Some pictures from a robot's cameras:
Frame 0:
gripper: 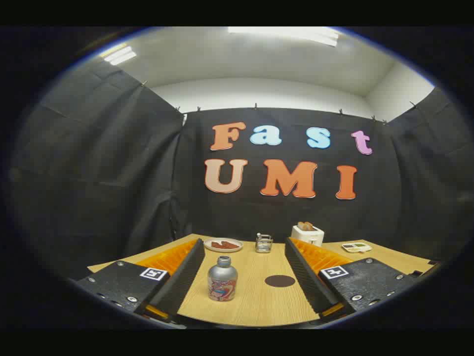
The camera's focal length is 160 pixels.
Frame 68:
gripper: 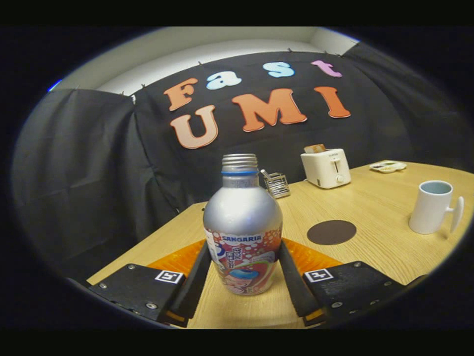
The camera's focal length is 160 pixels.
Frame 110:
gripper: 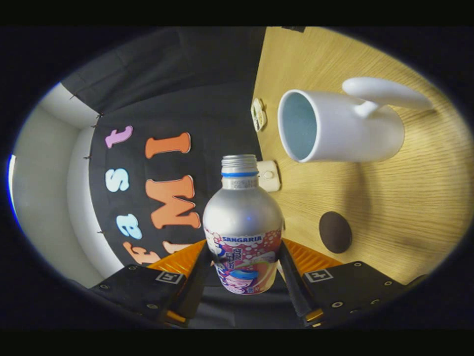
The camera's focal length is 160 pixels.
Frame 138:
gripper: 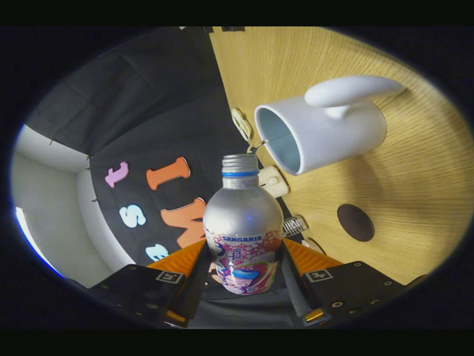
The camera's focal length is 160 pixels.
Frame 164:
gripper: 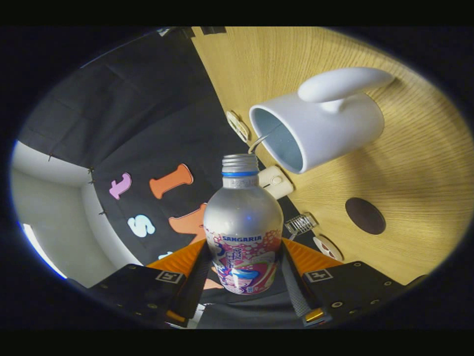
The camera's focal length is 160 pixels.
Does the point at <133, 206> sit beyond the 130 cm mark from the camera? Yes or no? No.
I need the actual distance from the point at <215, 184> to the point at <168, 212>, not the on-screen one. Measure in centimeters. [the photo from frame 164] Approx. 34.5 cm.
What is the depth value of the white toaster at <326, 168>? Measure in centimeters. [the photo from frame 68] Approx. 50.1 cm.
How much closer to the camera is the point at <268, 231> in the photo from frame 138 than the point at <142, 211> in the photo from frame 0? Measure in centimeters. 82.7 cm.
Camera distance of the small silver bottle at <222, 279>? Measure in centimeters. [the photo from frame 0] Approx. 29.4 cm.
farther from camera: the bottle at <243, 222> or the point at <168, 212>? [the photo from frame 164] The point at <168, 212>.
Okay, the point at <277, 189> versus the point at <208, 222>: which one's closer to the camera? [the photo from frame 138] The point at <208, 222>.
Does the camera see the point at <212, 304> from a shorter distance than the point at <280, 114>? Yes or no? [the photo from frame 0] Yes.
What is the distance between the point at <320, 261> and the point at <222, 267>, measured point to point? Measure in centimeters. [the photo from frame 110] Approx. 7.2 cm.
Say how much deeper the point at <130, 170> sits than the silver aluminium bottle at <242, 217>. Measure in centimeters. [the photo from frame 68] Approx. 73.4 cm.
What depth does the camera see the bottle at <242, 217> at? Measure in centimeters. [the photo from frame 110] Approx. 9.5 cm.
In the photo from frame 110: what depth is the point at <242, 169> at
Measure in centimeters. Approx. 10.5 cm.
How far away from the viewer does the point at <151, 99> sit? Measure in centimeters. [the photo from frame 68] Approx. 89.2 cm.
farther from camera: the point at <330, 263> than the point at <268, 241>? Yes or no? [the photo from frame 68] No.
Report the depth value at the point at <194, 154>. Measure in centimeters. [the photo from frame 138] Approx. 88.1 cm.
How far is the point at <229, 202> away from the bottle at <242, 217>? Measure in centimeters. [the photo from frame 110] Approx. 1.4 cm.
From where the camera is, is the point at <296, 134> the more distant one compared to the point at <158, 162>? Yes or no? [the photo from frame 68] No.
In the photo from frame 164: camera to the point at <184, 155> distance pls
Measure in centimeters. Approx. 90.0 cm.
